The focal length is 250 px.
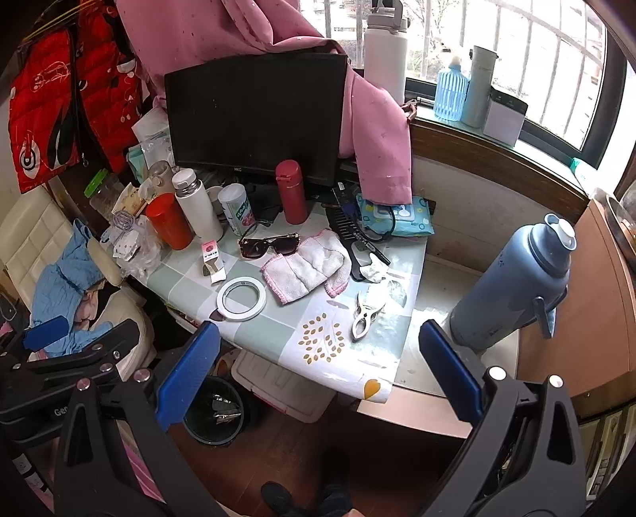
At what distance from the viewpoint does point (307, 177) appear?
1.826 feet

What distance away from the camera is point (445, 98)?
42.4 cm

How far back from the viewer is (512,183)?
42.8 cm

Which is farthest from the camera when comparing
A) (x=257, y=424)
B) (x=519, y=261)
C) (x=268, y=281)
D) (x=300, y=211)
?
(x=257, y=424)

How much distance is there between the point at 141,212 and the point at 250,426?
995 millimetres

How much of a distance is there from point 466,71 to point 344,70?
0.296 meters

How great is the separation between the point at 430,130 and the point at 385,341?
447 millimetres

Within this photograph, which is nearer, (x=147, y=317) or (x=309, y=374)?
(x=309, y=374)

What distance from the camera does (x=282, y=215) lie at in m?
0.640

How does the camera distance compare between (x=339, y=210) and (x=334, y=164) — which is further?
(x=339, y=210)

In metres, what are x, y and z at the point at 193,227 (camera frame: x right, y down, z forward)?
(-0.304, -0.070, 0.539)

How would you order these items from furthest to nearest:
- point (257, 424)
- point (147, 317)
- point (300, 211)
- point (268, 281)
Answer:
point (257, 424), point (147, 317), point (300, 211), point (268, 281)

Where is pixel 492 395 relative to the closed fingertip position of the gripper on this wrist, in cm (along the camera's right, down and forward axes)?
(5.8, 1.1, -7.2)

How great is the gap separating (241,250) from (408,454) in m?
1.106

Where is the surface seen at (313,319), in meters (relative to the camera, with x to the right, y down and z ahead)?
(-0.010, 0.122, 0.458)

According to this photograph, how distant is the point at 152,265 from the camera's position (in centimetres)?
52.0

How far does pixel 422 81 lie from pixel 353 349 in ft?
2.170

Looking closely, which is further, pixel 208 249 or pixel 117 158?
pixel 117 158

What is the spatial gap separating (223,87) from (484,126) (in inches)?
24.30

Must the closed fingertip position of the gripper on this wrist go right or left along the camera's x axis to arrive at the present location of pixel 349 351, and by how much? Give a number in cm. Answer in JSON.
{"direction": "right", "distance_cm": 5.4}

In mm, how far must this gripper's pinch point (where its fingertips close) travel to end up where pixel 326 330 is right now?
330

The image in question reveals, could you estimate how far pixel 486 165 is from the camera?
43.4 centimetres

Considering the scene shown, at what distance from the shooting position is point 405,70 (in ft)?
1.333

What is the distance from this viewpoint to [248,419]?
730mm

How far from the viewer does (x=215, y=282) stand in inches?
20.46

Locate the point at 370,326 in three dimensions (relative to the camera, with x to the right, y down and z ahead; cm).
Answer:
(9.7, 13.2, 44.3)

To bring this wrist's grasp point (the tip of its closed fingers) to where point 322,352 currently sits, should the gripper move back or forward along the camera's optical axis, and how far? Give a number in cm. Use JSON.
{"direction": "forward", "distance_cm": 28.2}
